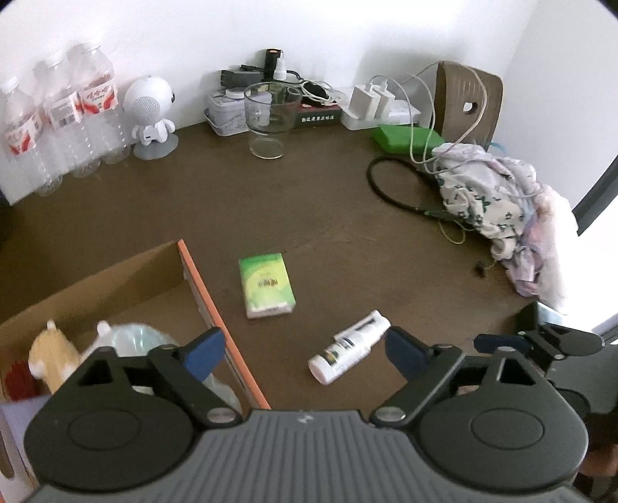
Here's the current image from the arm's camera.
- What's farther from the viewpoint: the spot at (282, 112) or the green tissue pack at (267, 284)?
- the spot at (282, 112)
- Which one is closer to the lens, the white spray bottle at (347, 348) or the green box at (406, 137), in this image?
- the white spray bottle
- Not the pixel distance, the real one: how far is the green tissue pack at (267, 284) from the green box at (406, 137)?
- ~407 mm
- Measure the orange-edged cardboard box at (201, 293) to the white spray bottle at (347, 348), straight line.
- ~146 mm
- How much distance separates the camera from the spot at (133, 286)?
- ~260 mm
- Along the viewing direction, how far away is the orange-edged cardboard box at (201, 293)?
- ~231 mm
